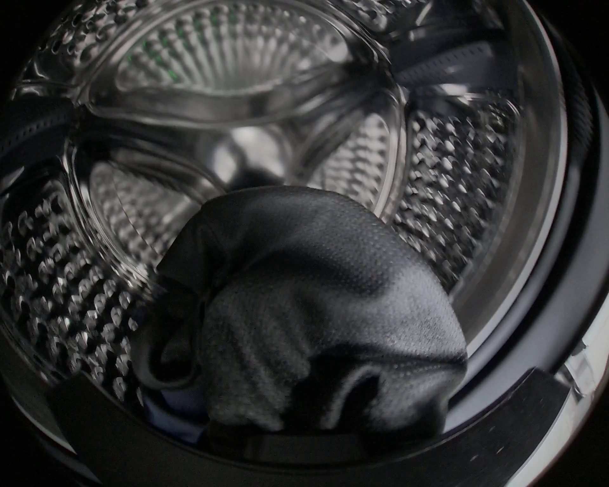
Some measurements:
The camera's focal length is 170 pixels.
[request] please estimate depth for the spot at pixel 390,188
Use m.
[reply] Approx. 0.291 m.
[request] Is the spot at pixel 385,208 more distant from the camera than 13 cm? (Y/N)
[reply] Y.
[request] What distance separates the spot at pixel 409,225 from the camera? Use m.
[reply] Approx. 0.263 m.
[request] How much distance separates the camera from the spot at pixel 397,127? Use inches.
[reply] Approx. 8.7 in.
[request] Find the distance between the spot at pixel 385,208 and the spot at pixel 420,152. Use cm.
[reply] Approx. 12.5 cm.
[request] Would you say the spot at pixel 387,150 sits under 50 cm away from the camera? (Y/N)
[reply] Y.
